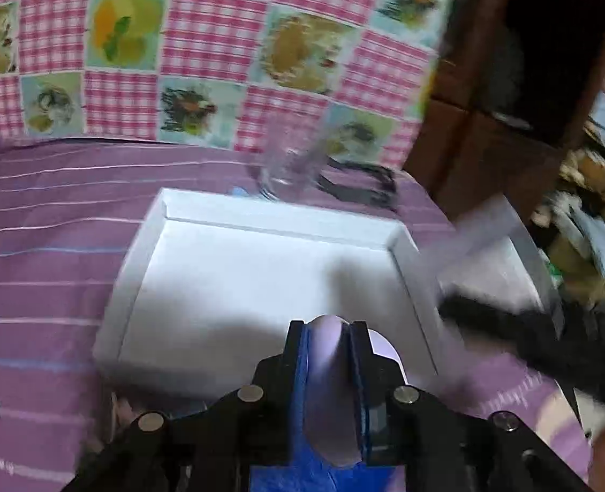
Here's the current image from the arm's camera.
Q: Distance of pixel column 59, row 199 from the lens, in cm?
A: The camera is 32.2 cm from pixel column 59, row 199.
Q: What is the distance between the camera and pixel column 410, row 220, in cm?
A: Roughly 44.1 cm from the viewpoint.
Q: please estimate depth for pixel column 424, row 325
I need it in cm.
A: Around 30.0 cm.
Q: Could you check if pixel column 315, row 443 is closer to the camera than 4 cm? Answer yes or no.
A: no
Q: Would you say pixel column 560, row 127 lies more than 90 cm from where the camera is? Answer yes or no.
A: no
